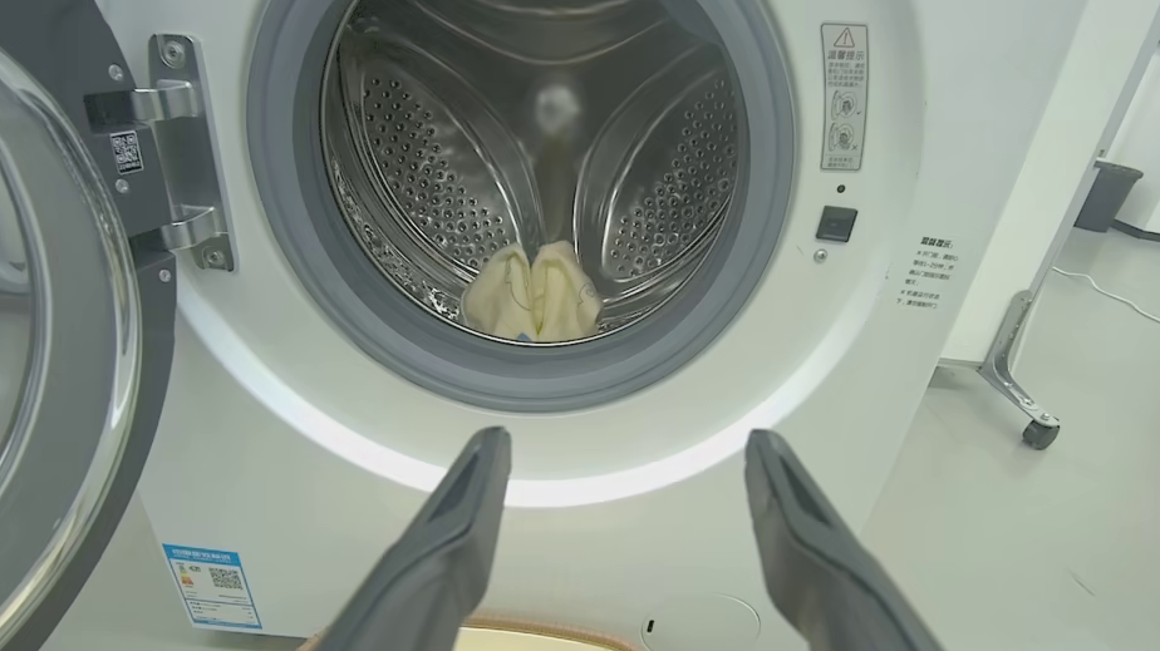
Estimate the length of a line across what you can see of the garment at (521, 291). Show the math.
Actual size ≈ 11.5 cm
Edges: (466, 291), (595, 291)
Size in pixels = 595 − 466 = 129 px
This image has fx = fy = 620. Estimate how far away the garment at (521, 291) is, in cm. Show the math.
Distance from the camera = focal length × actual size / size in pixels = 620 × 11.5 / 129 = 55.3 cm
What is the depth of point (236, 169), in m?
0.365
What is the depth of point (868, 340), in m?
0.418
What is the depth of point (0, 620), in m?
0.213
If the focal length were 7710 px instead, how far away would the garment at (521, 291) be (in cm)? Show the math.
Distance from the camera = focal length × actual size / size in pixels = 7710 × 11.5 / 129 = 687.3 cm
